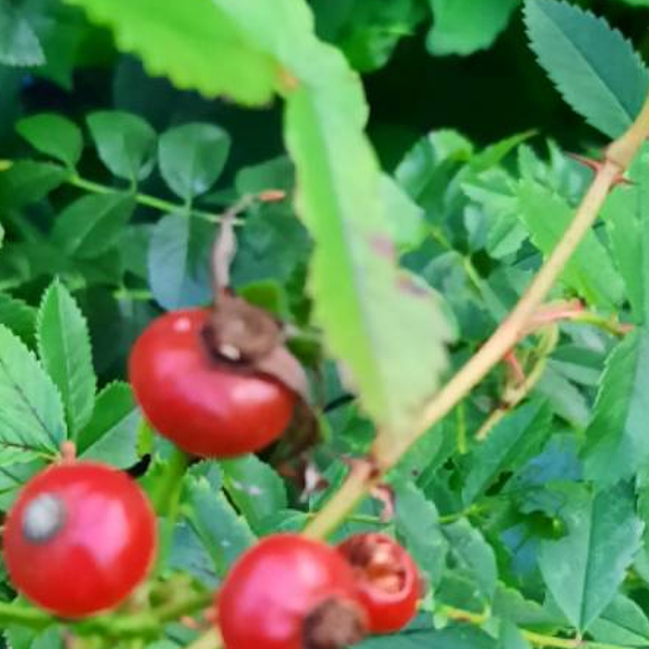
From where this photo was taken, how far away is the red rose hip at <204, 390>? Approx. 15.2 centimetres
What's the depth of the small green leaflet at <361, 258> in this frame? Approx. 13.3 centimetres
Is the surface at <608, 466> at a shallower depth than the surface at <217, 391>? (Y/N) N
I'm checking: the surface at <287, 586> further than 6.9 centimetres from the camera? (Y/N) Y
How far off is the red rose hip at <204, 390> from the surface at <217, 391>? Approx. 0.1 centimetres
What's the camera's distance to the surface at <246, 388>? Approx. 15.2 centimetres
